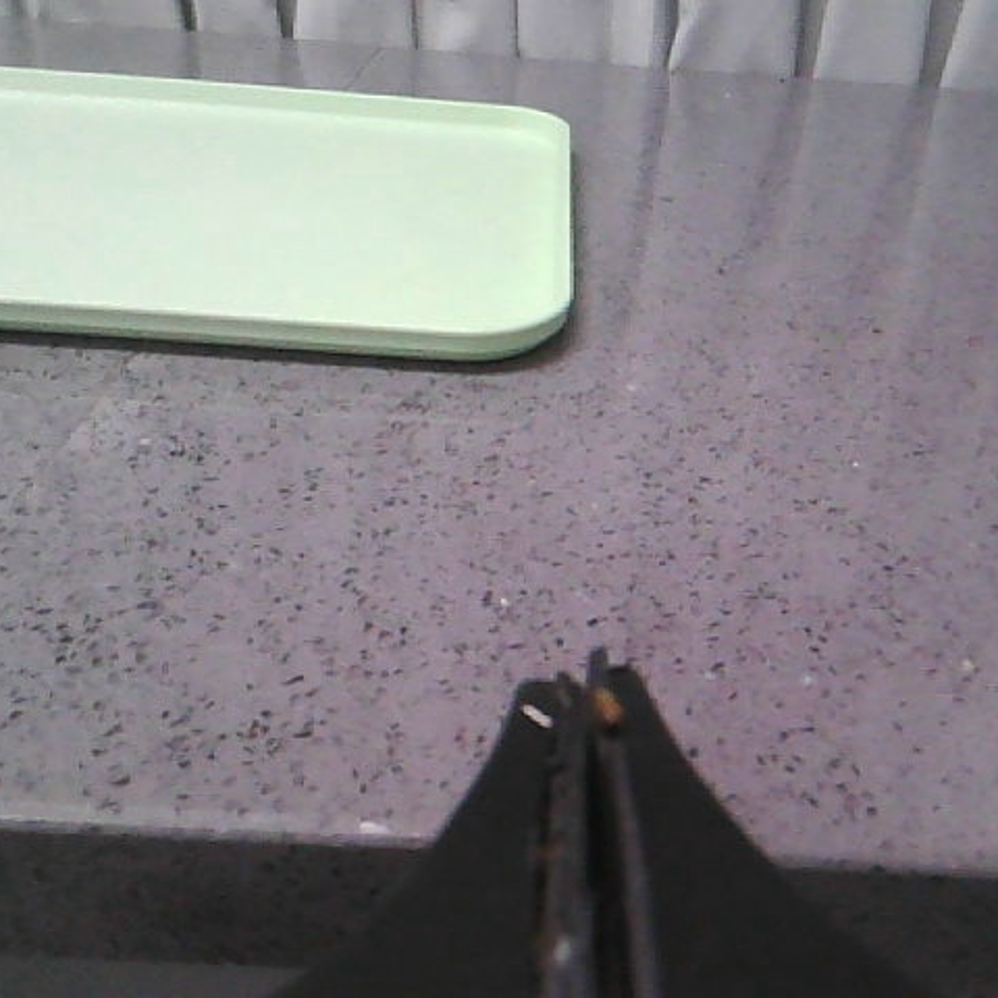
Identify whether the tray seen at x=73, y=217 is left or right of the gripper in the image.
Left.
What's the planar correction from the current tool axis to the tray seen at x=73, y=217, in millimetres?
185 millimetres left and 26 millimetres up.
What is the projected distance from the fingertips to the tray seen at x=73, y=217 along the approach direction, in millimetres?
290 millimetres.
